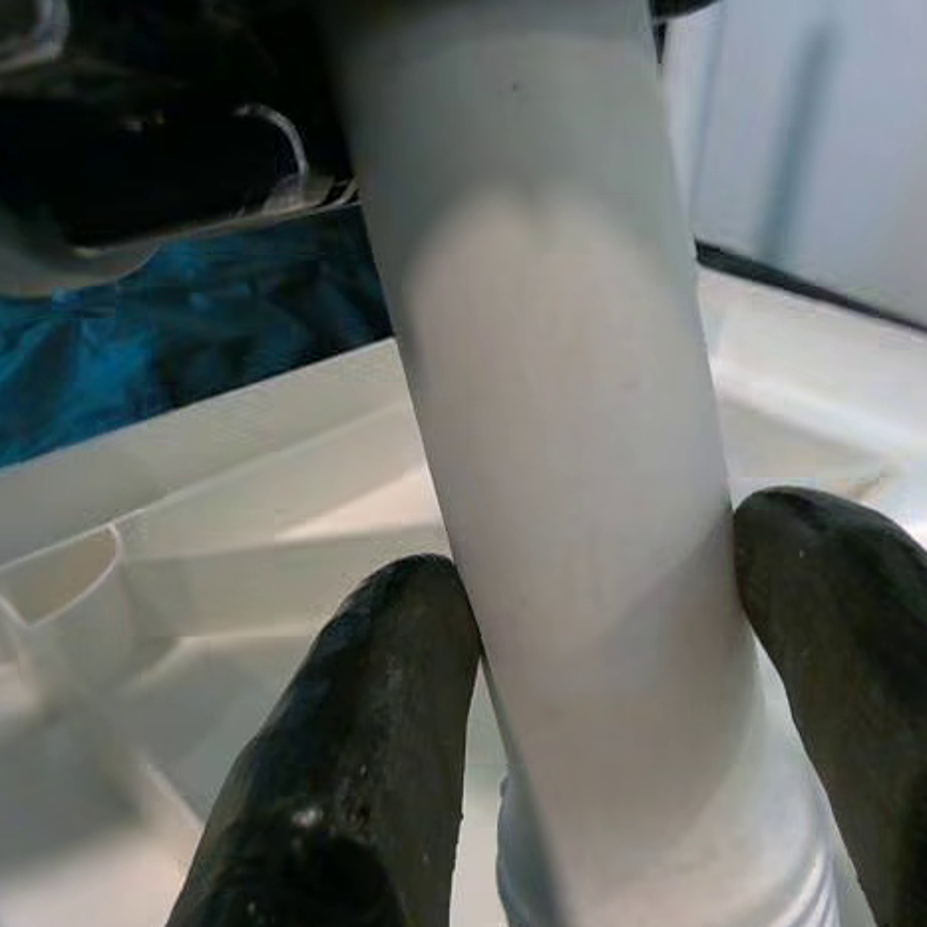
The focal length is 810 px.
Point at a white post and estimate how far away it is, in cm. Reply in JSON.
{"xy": [504, 120], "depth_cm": 7.2}
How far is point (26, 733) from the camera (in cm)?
19.6
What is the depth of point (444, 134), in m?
0.072
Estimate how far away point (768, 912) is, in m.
0.094
